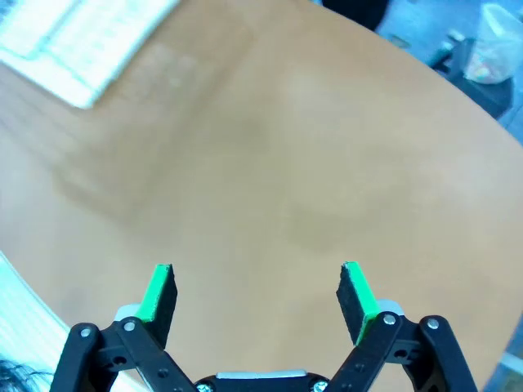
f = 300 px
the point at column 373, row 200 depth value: 0.330 m
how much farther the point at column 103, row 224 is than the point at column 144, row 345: 0.256 m
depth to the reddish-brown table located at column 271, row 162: 0.339 m
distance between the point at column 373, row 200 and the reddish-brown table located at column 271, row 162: 0.128 m
